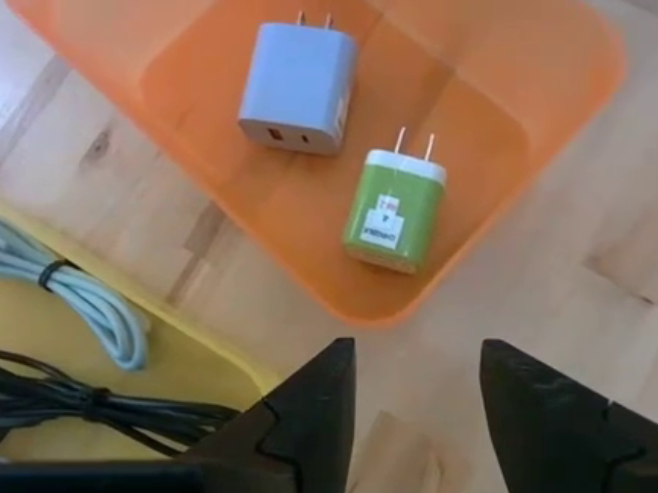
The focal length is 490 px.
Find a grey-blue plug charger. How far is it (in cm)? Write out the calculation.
Pixel: (298, 89)
Edges: (248, 73), (351, 89)
Size in the image = √((351 − 248)² + (89 − 73)²) = 104 px
Physical size ≈ 4.2 cm
Distance = focal length × physical size ÷ size in the image = 490 × 4.2 ÷ 104 = 19.8 cm
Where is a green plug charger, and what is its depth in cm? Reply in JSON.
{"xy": [395, 212], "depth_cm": 17.9}
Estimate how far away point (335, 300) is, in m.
0.209
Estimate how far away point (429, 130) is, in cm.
22.0
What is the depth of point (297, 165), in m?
0.220
